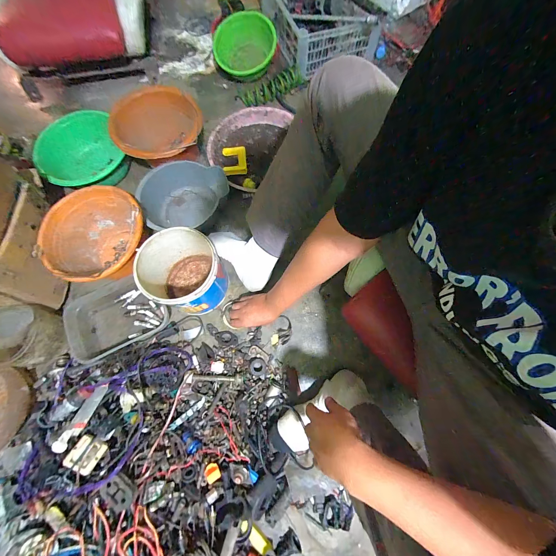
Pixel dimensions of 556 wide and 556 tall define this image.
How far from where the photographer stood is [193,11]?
1051 mm

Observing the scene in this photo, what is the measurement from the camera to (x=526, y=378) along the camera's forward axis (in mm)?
217

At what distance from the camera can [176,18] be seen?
101.4 cm

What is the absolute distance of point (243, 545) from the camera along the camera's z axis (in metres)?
0.570

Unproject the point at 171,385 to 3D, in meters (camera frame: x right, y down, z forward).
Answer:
(-0.269, 0.271, 0.631)

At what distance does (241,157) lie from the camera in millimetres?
873

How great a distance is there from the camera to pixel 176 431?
0.594 metres

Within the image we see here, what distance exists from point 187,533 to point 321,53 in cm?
139.9

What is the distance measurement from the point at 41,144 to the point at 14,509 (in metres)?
0.911

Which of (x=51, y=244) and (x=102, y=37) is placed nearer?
(x=51, y=244)

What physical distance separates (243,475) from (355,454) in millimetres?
369

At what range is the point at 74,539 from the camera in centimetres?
46.8

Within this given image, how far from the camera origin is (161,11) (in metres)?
0.945

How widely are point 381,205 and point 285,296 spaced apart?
0.279 m

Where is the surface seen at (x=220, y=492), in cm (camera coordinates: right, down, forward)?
(-12.4, 46.1, 53.8)

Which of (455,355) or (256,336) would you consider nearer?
(455,355)

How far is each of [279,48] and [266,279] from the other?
0.853 m

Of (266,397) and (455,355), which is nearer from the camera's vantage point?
(455,355)

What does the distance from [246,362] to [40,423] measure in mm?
448

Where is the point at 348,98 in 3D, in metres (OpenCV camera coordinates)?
(0.122, -0.312, 0.433)

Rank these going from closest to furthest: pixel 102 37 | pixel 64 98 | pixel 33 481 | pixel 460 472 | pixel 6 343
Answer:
pixel 460 472, pixel 33 481, pixel 6 343, pixel 102 37, pixel 64 98

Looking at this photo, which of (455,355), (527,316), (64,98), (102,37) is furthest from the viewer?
(64,98)

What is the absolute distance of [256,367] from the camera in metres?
0.672
